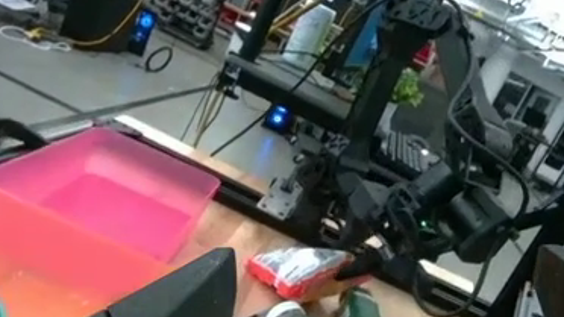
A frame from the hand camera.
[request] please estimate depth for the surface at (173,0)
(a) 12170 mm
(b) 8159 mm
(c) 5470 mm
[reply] c
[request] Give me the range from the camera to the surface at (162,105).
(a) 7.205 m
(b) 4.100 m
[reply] b
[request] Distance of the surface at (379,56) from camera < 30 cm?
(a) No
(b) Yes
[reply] a
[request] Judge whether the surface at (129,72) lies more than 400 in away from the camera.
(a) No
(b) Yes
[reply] a
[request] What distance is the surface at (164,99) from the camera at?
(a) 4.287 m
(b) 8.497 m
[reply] a
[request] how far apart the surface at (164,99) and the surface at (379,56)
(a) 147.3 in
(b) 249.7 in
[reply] a
